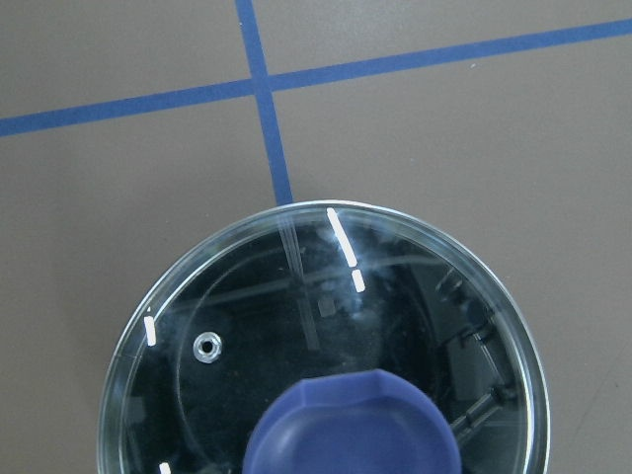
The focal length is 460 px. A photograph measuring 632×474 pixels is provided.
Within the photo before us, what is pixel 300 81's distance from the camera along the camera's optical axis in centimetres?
27.8

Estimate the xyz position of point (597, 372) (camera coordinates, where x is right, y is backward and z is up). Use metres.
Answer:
(0.175, -0.283, -0.083)

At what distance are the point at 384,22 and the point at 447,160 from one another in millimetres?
95

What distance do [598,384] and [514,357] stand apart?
127 mm

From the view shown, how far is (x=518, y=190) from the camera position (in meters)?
0.29

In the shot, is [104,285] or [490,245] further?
[490,245]

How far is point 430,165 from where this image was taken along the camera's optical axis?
0.926ft

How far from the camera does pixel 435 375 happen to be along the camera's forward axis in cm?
22.2

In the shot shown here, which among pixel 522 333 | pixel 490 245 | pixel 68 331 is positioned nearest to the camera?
pixel 522 333

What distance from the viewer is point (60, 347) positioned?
25.6 centimetres

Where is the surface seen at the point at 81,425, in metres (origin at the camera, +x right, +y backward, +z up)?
(-0.131, -0.254, -0.104)

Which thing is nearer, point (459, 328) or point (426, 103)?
point (459, 328)

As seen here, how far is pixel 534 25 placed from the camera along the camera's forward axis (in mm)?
294

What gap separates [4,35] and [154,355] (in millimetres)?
213

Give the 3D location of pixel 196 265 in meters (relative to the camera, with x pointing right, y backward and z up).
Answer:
(-0.050, -0.193, -0.011)

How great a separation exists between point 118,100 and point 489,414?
25.9 centimetres

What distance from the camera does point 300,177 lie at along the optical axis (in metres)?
0.28

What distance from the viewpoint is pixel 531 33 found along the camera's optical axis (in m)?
0.29

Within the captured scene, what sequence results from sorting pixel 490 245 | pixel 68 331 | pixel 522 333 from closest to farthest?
pixel 522 333 < pixel 68 331 < pixel 490 245

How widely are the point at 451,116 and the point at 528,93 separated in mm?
53

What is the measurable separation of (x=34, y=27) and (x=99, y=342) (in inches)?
7.36

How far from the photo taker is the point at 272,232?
19.8cm
